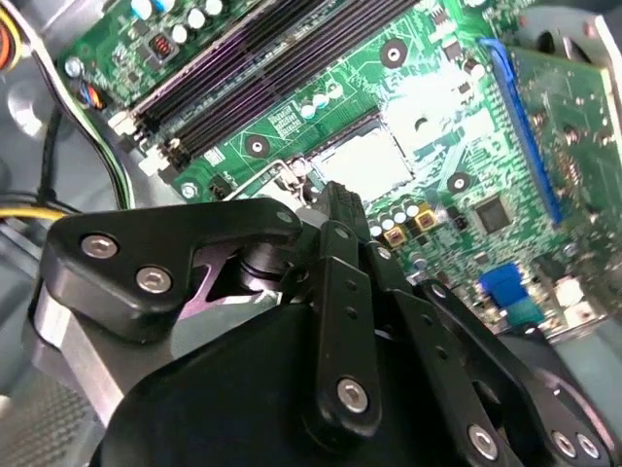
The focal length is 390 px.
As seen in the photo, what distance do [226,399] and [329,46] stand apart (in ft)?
0.482

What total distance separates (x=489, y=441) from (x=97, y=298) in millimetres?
73

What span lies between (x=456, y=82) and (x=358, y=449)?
0.164 meters

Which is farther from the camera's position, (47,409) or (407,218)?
(407,218)

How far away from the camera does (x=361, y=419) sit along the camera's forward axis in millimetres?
60

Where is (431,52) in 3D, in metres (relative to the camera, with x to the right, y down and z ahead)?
(0.053, -0.079, 0.168)

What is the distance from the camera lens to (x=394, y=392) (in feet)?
0.253

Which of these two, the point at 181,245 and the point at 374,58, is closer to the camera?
the point at 181,245

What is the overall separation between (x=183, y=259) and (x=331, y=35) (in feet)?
0.406

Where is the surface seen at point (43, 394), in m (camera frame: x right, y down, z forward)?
(-0.106, 0.065, 0.151)

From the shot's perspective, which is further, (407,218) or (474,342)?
(407,218)

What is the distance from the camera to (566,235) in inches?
8.76

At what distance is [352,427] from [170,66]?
0.534 feet

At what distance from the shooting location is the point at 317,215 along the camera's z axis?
0.139 m

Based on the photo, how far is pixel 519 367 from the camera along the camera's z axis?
0.100 m

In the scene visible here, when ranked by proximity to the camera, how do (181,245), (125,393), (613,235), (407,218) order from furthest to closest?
(407,218)
(613,235)
(181,245)
(125,393)

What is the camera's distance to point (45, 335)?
7.5 cm

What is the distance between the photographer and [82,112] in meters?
0.172

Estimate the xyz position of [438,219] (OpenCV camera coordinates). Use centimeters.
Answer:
(7.2, -0.7, 21.5)

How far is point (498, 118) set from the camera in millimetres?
184

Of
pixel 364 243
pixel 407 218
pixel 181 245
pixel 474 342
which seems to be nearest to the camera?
pixel 181 245

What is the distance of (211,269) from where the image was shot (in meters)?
0.100

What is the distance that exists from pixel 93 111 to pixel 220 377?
0.544 feet
